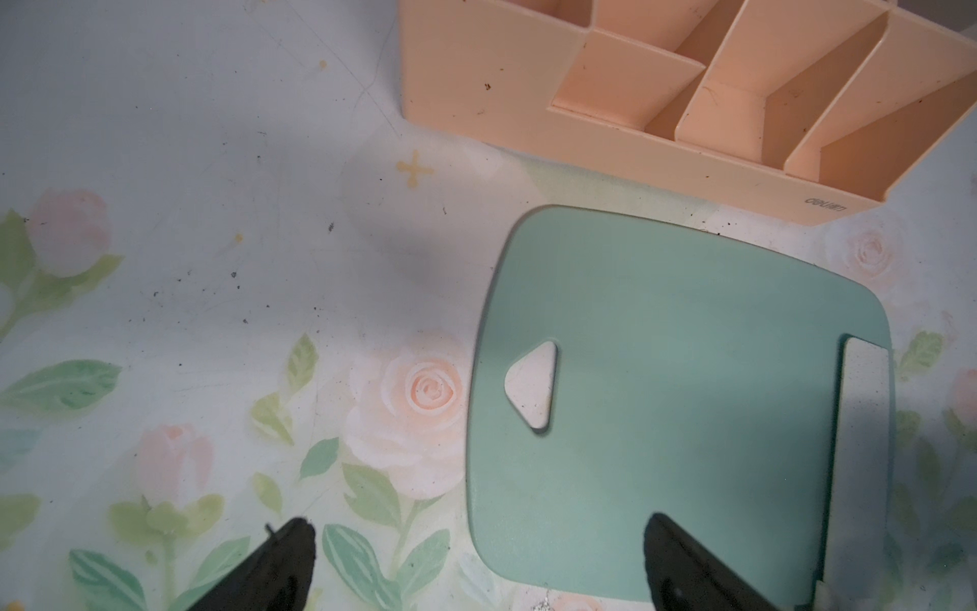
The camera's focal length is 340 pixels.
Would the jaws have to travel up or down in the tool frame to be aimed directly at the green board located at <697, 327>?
down
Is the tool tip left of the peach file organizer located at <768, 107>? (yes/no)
yes
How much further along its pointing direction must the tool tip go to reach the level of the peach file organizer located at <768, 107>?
around 0.208 metres
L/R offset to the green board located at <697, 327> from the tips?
right by 0.159 metres
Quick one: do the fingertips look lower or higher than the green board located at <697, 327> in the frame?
lower
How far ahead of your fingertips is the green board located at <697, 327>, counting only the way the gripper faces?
around 0.158 metres
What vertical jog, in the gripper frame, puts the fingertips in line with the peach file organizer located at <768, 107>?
up by 0.101 metres
